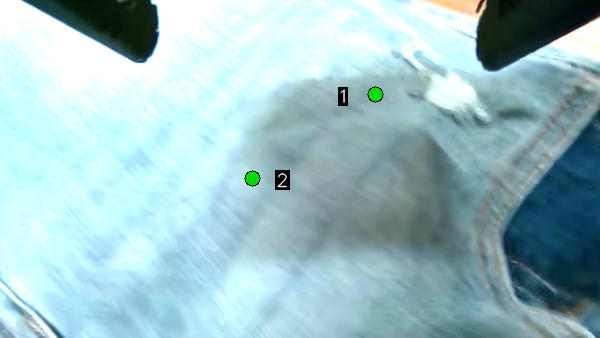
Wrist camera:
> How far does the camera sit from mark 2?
approximately 15.3 centimetres
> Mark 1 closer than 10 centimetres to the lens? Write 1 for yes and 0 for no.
0
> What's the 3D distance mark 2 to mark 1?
approximately 6.8 centimetres
